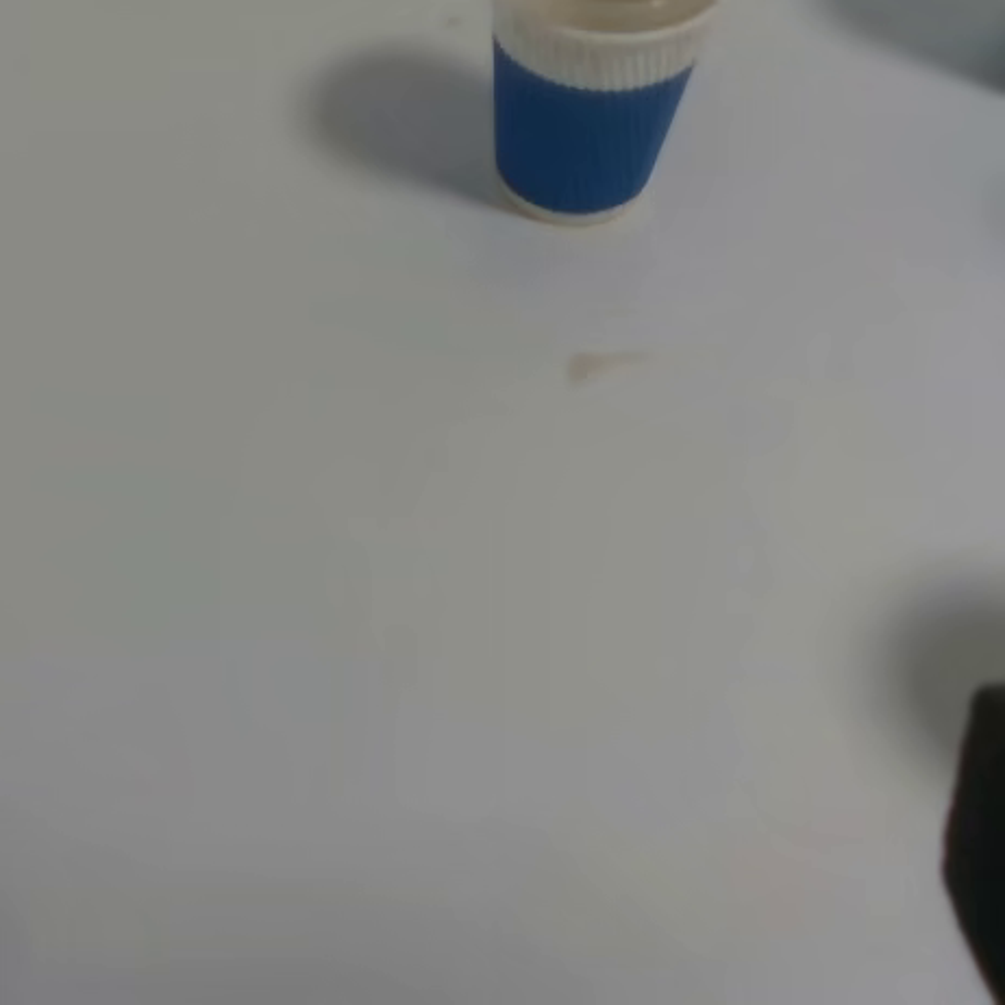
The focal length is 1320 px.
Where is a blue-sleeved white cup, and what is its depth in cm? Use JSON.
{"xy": [592, 68], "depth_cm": 41.3}
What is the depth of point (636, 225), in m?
0.482
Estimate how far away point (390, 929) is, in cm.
33.3
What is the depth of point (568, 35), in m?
0.404
